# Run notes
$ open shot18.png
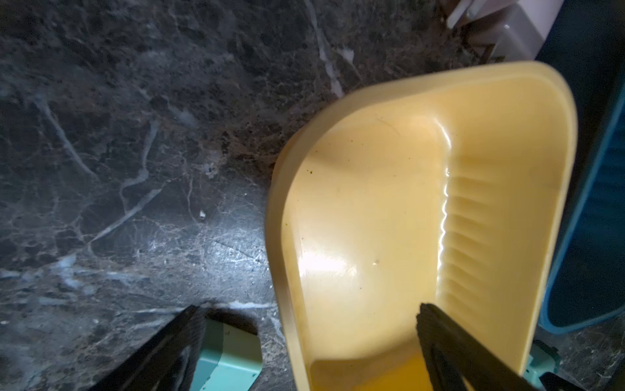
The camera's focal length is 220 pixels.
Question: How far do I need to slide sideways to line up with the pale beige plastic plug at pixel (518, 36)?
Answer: For the pale beige plastic plug at pixel (518, 36): 12.9 centimetres right.

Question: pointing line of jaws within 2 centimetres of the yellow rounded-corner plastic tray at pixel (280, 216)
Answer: No.

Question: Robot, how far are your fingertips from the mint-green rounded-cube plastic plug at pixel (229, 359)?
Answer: Distance is 7.7 centimetres.

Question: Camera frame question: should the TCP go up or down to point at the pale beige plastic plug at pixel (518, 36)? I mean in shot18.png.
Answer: Shift up.

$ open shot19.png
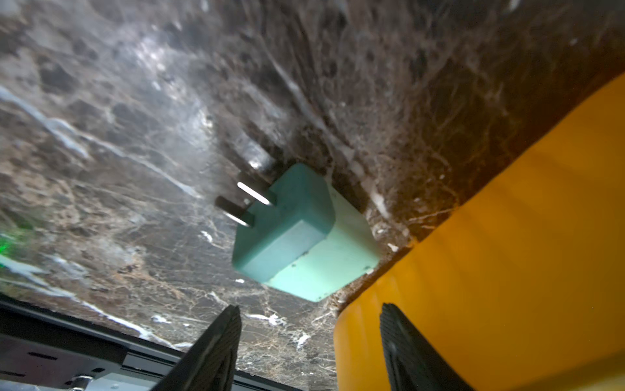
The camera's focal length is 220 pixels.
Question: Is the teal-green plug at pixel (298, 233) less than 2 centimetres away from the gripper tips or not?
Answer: No.

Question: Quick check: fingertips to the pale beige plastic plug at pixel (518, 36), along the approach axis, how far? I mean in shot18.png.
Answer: Roughly 9.7 centimetres.

